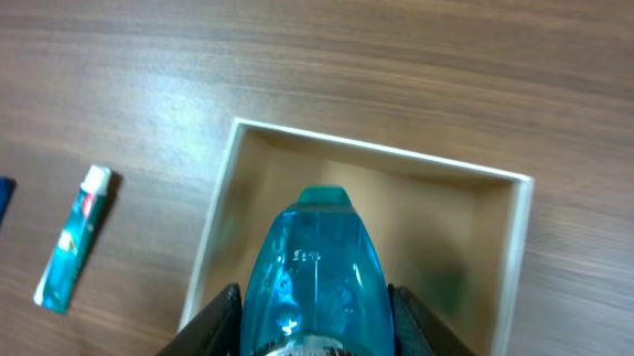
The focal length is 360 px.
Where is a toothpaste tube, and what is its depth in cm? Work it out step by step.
Location: (55, 288)
Endpoints: (47, 309), (99, 166)
Apparent span = sqrt((99 - 47)**2 + (309 - 166)**2) = 152 px
Physical span ~ 14.7 cm
Depth = focal length * physical span / apparent span = 360 * 14.7 / 152 = 34.8 cm
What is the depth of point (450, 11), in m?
0.335
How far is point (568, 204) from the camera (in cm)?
30.1
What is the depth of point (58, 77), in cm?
37.4
